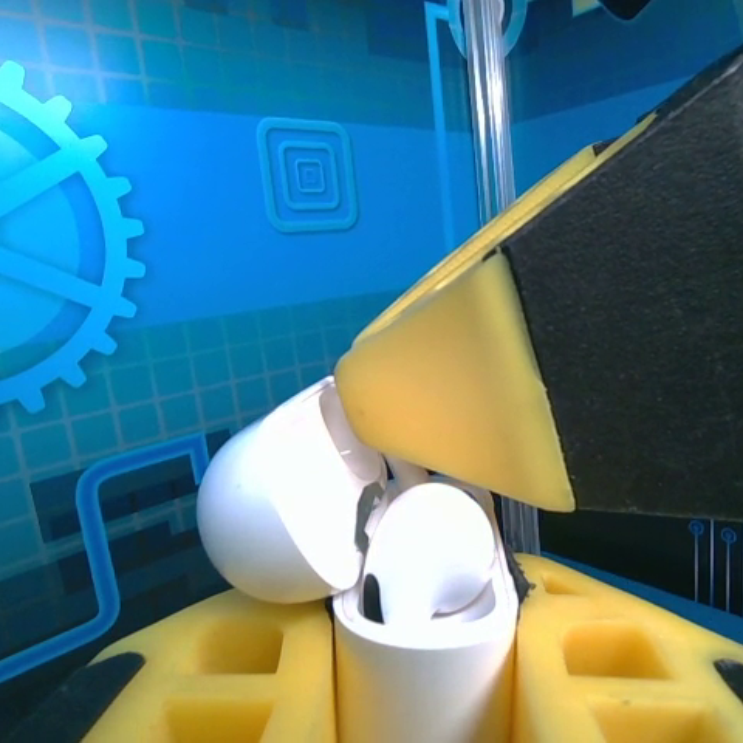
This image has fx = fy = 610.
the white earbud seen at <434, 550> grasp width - 0.015 m
